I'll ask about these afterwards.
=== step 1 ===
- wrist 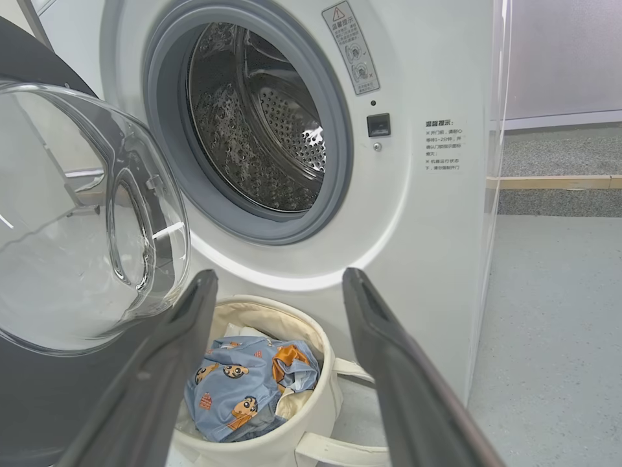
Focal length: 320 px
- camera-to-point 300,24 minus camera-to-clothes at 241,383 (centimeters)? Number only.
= -10.6
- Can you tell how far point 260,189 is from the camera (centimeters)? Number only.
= 58.7
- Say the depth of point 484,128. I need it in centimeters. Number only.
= 26.3
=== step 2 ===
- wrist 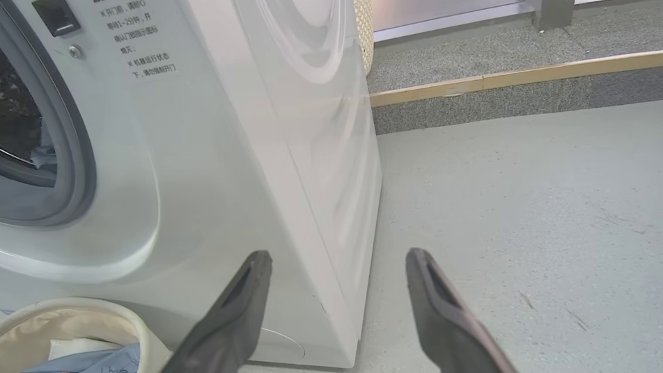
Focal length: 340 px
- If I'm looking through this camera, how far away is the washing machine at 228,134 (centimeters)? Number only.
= 21.2
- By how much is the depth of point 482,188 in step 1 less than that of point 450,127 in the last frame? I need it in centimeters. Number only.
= 51.7
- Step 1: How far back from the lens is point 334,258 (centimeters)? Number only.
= 44.2
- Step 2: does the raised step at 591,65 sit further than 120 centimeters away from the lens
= No
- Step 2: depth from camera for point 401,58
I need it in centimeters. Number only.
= 90.0
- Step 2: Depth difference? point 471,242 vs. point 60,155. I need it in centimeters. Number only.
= 27.7
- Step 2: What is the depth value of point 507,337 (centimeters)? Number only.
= 42.6
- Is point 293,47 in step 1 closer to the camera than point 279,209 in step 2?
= No
